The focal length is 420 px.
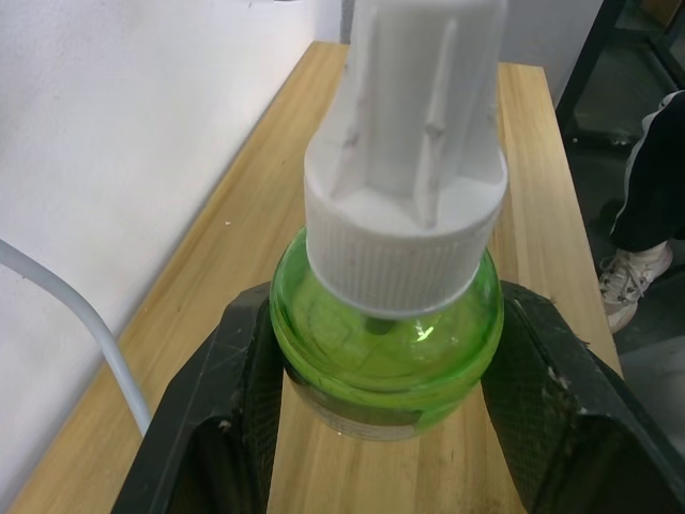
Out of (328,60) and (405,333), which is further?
(328,60)

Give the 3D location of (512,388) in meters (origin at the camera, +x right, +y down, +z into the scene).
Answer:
(0.029, 0.023, 0.072)

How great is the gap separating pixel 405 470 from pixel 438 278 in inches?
7.06

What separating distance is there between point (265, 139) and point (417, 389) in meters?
0.38

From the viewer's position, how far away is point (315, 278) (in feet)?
0.21

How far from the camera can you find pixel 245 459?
0.199ft

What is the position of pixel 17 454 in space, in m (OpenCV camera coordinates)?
(-0.159, 0.098, 0.207)

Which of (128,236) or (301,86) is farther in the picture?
(301,86)

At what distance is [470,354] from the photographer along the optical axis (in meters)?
0.07

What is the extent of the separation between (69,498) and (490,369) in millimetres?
214

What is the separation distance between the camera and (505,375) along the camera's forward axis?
7.5cm

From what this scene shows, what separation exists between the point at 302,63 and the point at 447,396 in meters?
0.54

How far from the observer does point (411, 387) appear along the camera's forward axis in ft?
0.21

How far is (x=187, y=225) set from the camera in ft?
1.10

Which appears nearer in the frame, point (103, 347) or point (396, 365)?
point (396, 365)

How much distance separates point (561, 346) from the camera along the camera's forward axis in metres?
0.07

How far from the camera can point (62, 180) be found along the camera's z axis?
0.689 feet

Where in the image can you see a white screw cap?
(412, 161)
